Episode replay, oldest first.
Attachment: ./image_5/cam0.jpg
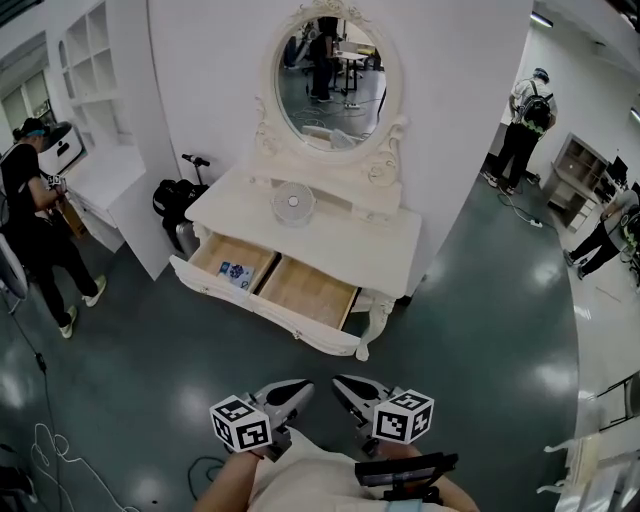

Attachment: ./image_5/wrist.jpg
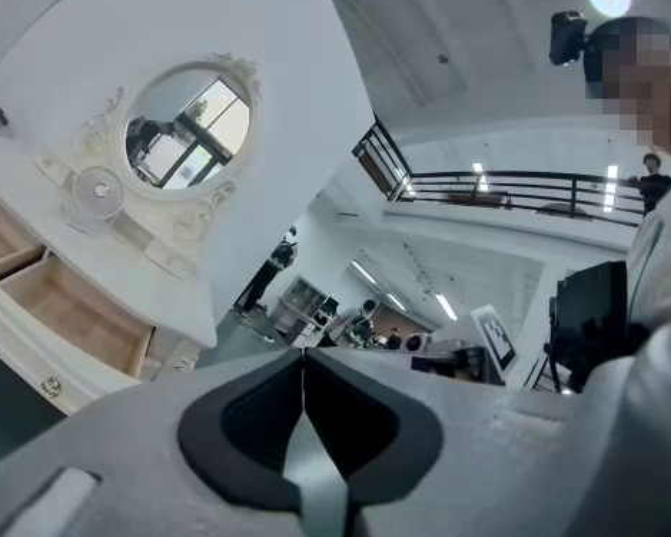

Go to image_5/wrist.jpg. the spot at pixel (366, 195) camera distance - 3.09m.
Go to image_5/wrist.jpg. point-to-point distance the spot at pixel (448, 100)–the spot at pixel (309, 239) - 4.01m.
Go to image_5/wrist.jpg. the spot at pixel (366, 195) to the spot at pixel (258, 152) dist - 2.49m.
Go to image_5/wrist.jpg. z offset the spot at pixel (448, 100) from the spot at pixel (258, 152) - 2.59m.
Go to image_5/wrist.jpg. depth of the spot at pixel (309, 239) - 4.15m.
